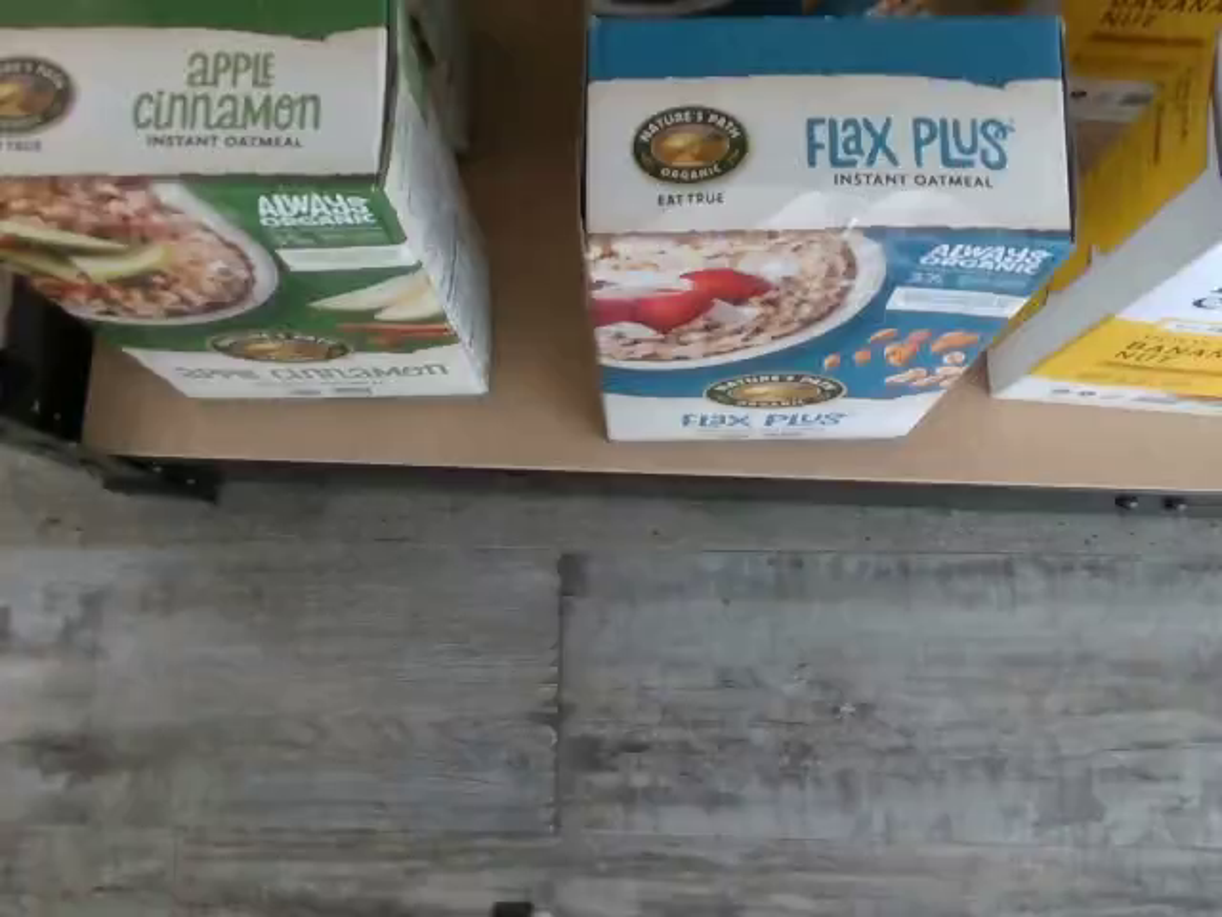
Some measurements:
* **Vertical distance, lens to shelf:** 0.48 m
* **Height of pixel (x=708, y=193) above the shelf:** 0.20 m
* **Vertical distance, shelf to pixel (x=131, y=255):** 0.16 m
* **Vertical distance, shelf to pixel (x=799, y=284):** 0.17 m
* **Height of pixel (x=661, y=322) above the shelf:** 0.15 m
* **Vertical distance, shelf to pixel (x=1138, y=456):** 0.00 m
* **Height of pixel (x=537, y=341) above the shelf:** 0.00 m
